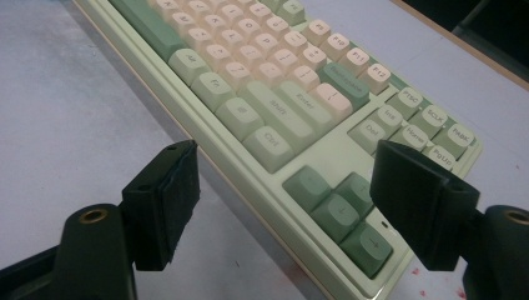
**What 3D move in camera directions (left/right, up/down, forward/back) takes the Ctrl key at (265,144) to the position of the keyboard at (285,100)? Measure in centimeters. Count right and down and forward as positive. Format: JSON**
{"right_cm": 1.2, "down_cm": -2.6, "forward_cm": 2.5}

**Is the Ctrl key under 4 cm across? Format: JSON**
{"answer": true}

